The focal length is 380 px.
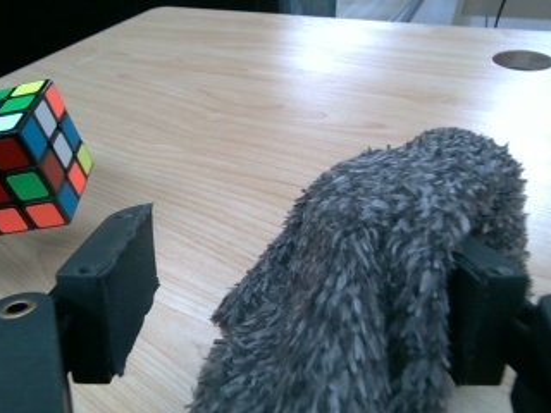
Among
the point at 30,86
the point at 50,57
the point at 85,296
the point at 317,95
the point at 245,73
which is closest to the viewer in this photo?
the point at 85,296

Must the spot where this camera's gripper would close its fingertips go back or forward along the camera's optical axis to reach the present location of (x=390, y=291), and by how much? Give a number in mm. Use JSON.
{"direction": "back", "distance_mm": 37}

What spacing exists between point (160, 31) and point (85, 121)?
25.2 centimetres

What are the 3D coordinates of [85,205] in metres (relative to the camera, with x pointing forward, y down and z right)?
(0.257, -0.001, -0.137)

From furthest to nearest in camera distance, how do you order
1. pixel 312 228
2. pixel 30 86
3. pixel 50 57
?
pixel 50 57 > pixel 30 86 > pixel 312 228

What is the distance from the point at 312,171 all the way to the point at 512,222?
0.156 metres

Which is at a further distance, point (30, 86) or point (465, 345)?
point (30, 86)

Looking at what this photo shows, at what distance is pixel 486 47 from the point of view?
16.09 inches

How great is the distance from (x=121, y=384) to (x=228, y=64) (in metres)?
0.358

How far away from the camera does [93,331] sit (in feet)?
0.222

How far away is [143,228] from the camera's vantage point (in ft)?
0.291

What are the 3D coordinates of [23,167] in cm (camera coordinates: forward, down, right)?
(16.0, -1.8, -11.5)

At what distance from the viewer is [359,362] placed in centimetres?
6.5

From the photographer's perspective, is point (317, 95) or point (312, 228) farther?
point (317, 95)

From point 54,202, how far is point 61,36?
1178 millimetres

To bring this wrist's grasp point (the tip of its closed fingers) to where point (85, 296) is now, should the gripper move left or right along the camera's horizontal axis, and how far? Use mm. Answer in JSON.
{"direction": "left", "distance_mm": 33}

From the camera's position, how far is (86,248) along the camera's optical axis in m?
0.075

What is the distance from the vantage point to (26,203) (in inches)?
6.78

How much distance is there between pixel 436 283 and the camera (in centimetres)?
7.4

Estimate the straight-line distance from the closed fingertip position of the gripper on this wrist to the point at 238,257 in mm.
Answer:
108

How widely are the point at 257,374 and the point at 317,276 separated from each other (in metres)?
0.026

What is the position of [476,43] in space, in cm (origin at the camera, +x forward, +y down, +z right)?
(41.8, -17.4, 21.2)

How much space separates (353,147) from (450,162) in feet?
0.636

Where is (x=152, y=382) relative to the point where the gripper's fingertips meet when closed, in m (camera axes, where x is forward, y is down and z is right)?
(0.052, 0.074, -0.054)

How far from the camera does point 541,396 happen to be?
2.57 inches

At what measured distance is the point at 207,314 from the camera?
189 mm
